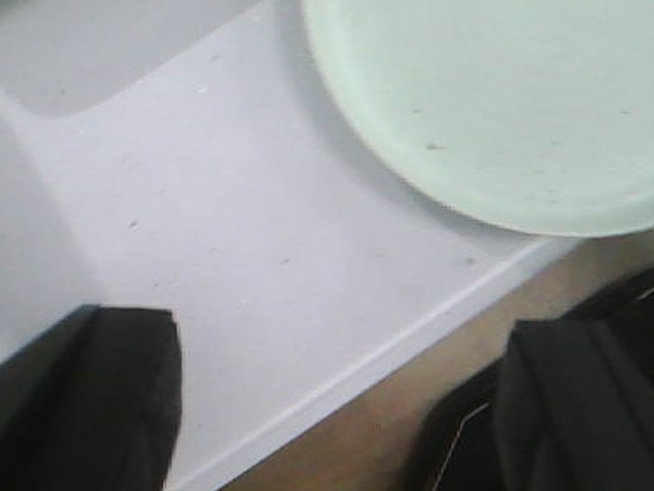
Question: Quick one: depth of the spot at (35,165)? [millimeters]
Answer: 331mm

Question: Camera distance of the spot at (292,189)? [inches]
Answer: 12.7in

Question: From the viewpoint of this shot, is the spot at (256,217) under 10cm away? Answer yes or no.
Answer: no

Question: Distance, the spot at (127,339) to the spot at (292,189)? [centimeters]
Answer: 21.8cm

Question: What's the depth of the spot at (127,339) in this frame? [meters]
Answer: 0.107m

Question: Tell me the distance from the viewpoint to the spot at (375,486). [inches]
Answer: 42.4in

